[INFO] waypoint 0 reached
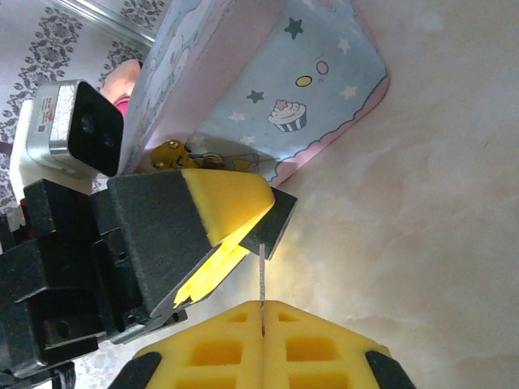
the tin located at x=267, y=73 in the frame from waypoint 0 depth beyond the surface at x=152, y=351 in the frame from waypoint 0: 45 mm
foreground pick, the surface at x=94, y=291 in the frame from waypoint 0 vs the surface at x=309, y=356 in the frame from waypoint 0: the surface at x=309, y=356 in the frame from waypoint 0
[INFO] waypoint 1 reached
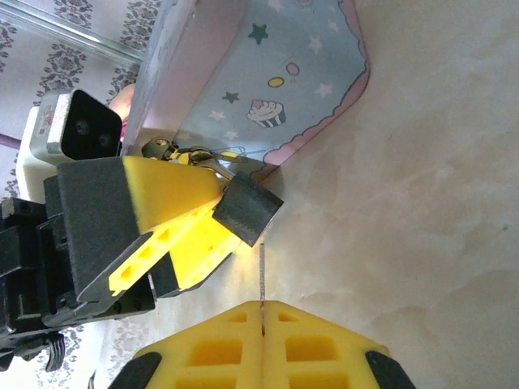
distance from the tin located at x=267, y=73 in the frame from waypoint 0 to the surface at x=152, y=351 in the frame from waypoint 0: 90 mm
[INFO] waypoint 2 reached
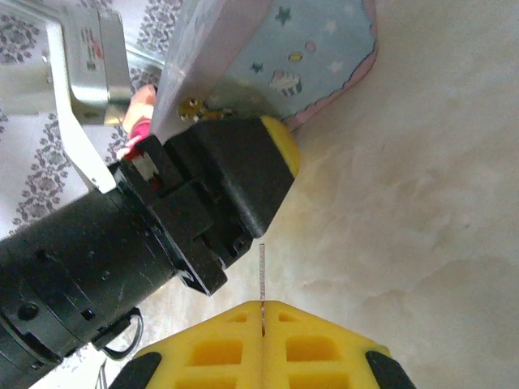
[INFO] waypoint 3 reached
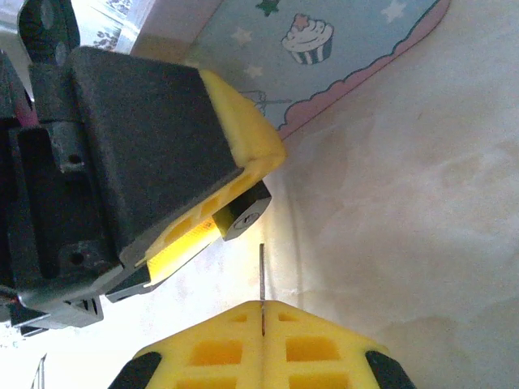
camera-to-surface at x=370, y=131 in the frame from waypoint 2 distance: 141 mm
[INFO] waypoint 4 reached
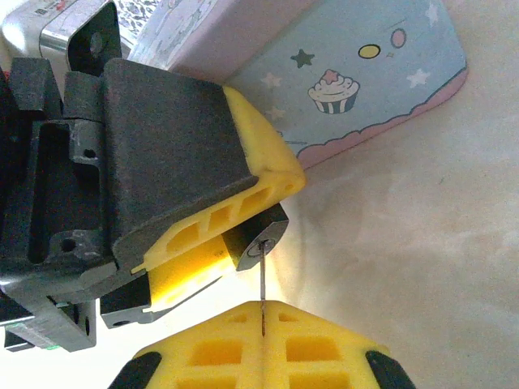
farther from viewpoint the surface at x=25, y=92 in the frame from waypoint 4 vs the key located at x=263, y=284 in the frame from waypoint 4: the key located at x=263, y=284 in the frame from waypoint 4
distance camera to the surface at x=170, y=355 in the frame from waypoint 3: 63 mm
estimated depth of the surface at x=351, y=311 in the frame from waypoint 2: 125 mm
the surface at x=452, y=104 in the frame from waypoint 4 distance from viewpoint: 106 mm
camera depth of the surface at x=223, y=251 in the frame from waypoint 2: 147 mm
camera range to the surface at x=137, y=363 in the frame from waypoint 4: 60 mm
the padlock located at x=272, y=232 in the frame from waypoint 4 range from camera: 112 mm
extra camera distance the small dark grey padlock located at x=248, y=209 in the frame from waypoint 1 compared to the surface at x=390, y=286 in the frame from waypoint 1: 45 mm
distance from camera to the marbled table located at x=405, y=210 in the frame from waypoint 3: 90 mm
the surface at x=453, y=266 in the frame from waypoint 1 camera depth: 84 mm
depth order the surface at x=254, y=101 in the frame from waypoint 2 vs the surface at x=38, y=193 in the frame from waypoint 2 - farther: the surface at x=38, y=193 in the frame from waypoint 2
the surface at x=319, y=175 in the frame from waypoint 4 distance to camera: 141 mm
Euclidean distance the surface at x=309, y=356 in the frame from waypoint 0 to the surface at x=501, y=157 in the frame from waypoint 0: 77 mm
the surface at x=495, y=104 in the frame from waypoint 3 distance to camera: 78 mm
